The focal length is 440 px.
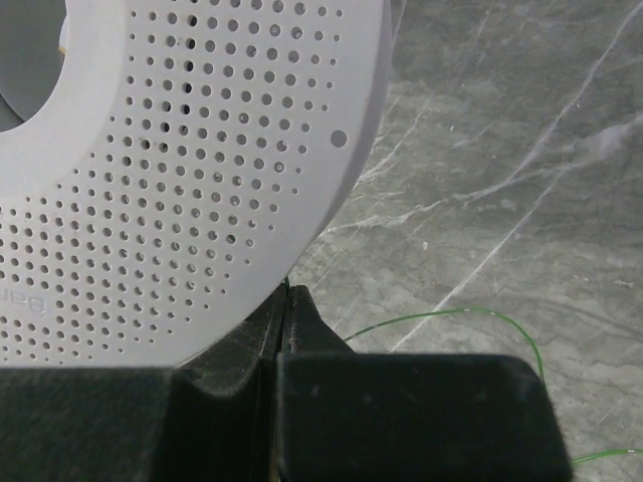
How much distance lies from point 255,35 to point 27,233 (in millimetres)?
78

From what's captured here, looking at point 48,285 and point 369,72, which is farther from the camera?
point 48,285

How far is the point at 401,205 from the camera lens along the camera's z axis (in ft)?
0.955

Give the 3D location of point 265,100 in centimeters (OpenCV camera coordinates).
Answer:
(-1.2, -3.1, 9.5)

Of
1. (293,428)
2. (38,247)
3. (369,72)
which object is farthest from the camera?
(38,247)

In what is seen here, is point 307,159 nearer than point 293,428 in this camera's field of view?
No

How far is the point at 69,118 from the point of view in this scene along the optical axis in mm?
102

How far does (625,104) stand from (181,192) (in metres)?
0.224

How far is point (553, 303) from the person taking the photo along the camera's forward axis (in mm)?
225

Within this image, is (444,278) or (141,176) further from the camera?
(444,278)

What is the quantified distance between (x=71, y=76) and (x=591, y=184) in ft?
0.755

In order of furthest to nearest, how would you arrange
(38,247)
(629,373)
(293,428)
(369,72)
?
(629,373) → (38,247) → (369,72) → (293,428)

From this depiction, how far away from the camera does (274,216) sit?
100 mm

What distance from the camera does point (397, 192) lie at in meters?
0.295

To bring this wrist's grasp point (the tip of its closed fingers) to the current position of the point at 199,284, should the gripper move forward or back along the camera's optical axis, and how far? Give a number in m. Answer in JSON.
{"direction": "back", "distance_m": 0.043}

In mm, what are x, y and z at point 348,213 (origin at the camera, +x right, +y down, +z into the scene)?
(19, -20, 319)

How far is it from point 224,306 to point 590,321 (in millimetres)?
189

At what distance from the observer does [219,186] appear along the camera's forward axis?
100 mm

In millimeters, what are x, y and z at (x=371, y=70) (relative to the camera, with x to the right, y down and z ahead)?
(10, -35, 90)

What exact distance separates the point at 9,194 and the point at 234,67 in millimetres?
68

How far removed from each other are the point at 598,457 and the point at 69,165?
0.245 metres

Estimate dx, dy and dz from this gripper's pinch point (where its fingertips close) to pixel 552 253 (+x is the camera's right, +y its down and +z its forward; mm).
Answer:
(130, -11, 80)

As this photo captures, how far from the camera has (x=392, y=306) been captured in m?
0.284

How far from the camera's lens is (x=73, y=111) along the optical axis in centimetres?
10.1

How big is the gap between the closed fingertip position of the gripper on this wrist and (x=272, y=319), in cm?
4.1

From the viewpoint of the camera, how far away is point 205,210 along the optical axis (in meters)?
0.101

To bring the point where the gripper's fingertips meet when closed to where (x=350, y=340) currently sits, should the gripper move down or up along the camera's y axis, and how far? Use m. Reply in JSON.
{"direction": "down", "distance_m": 0.051}
